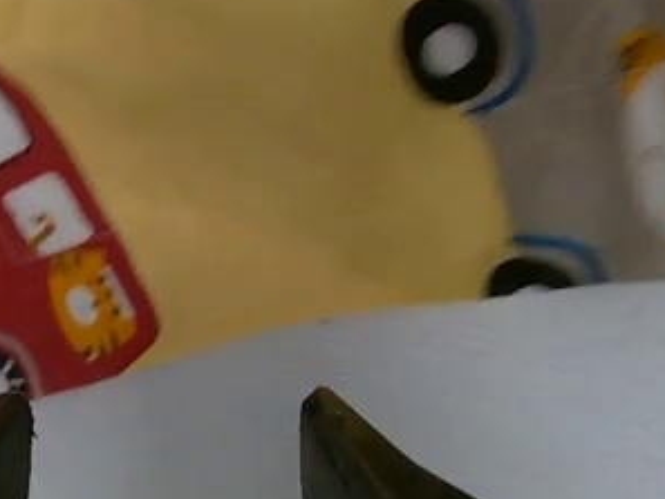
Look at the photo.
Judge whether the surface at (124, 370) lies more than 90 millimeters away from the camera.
Yes
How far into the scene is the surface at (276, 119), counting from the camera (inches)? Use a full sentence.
The distance from the camera to the surface at (276, 119) is 6.9 inches.
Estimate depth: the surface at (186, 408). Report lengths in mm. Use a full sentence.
The depth of the surface at (186, 408) is 208 millimeters.
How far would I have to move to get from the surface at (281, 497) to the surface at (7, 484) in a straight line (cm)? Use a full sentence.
Going straight from the surface at (281, 497) to the surface at (7, 484) covers 9.7 centimeters.
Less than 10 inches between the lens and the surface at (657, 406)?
Yes
